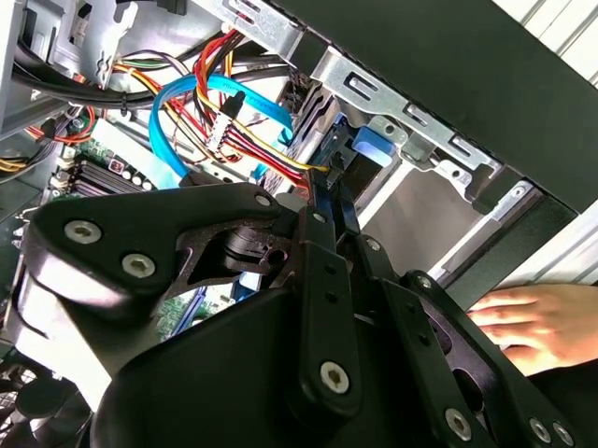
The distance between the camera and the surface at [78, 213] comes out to 2.9 inches.
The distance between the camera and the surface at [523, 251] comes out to 6.2 inches.
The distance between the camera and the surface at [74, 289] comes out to 2.6 inches.
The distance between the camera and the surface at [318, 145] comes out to 6.4 inches.
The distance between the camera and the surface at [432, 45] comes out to 4.7 inches.
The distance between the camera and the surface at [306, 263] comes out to 3.6 inches.
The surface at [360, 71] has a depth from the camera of 5.0 inches.
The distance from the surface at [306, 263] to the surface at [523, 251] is 4.6 inches.
